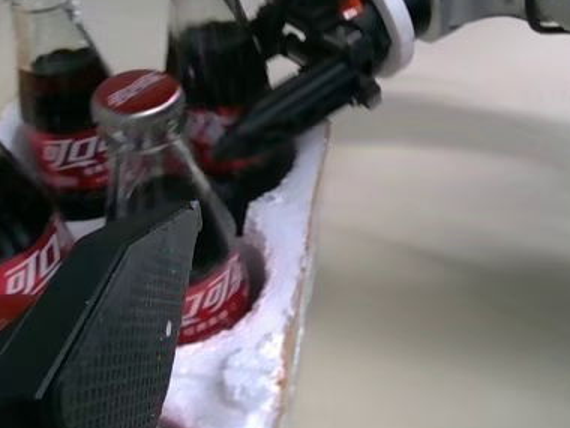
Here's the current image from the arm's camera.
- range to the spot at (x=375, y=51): 284 mm
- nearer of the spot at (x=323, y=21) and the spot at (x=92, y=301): the spot at (x=92, y=301)
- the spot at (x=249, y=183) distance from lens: 281 mm
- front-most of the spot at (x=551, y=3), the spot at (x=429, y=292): the spot at (x=551, y=3)
